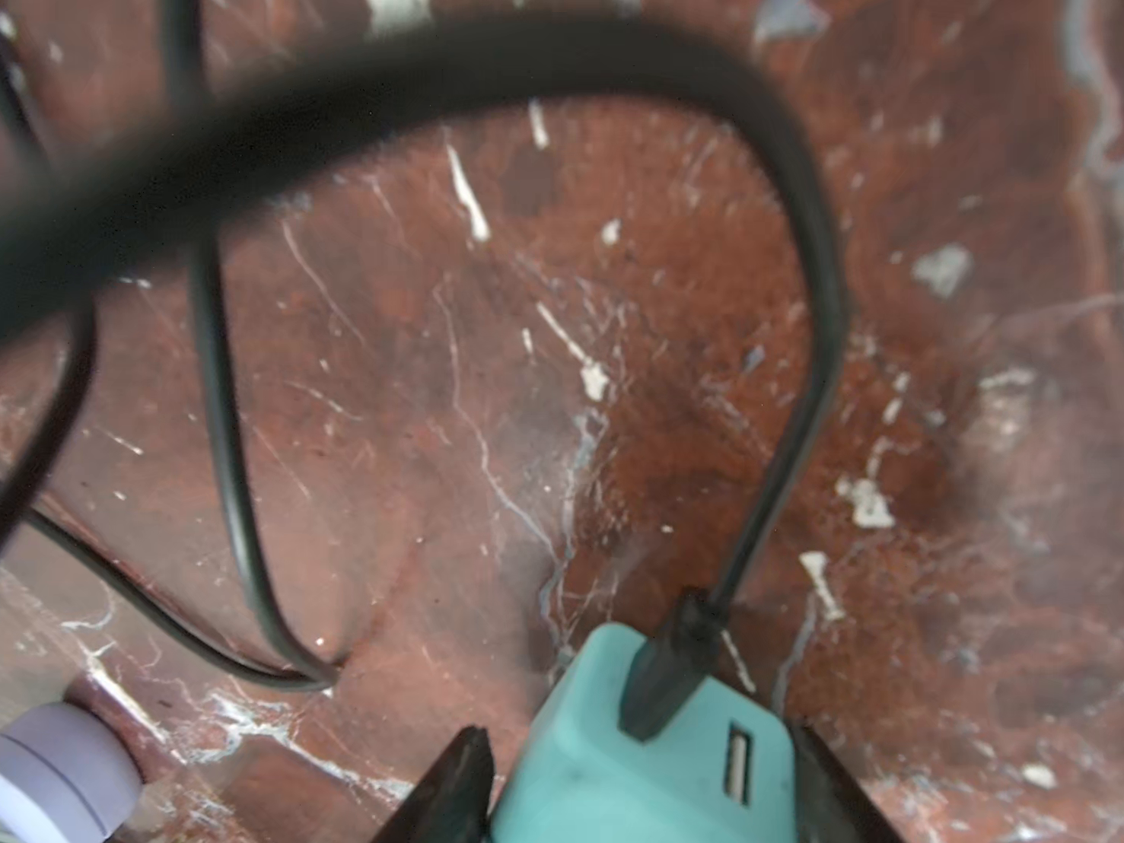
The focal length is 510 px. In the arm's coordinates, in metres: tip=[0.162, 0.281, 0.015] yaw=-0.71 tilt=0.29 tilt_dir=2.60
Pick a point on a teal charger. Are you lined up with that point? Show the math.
Teal charger: at (630, 812)
Spot straight below the gripper: (635, 749)
Gap right in the image ≈ 0.004 m
Gap up in the image ≈ 0.012 m (measured parallel to the ground, though from here the point appears below the landing spot)
Image right, in the arm's axes = (cos(yaw), sin(yaw)) = (cos(-0.71), sin(-0.71)) = (0.758, -0.652)
Image up, in the arm's axes = (-sin(yaw), cos(yaw)) = (0.652, 0.758)
Move = gap right · image right + gap up · image up = 0.004 · (0.758, -0.652) + 0.012 · (0.652, 0.758) = (0.011, 0.006) m
New position = tip + move = (0.162, 0.281) + (0.011, 0.006) = (0.173, 0.287) m
Distance to move = √(0.011² + 0.006²) = 0.013 m
Lined up (within 0.02 m)? 0.013 < 0.02, so yes
